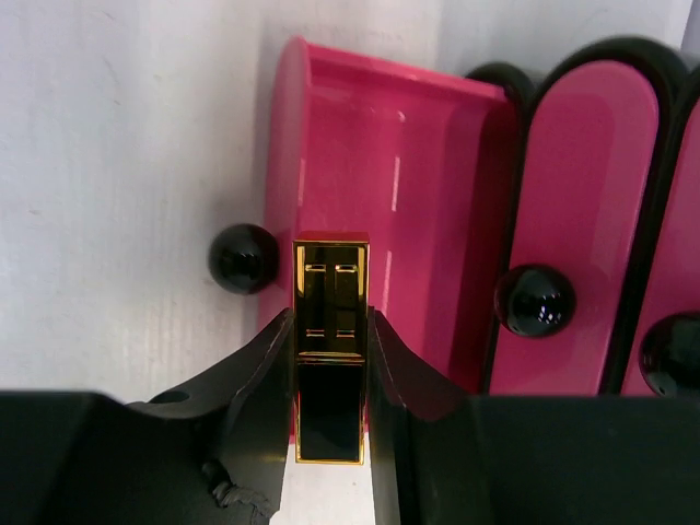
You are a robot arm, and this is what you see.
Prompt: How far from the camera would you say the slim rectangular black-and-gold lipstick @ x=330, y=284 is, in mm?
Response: 137 mm.

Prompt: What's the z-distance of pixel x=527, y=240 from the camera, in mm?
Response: 181 mm.

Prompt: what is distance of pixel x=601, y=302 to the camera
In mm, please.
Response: 154 mm.

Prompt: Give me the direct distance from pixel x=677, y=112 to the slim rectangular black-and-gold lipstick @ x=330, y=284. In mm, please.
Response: 121 mm.

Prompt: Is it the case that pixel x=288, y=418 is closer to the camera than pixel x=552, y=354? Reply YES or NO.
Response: YES.

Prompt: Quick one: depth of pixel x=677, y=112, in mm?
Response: 132 mm.

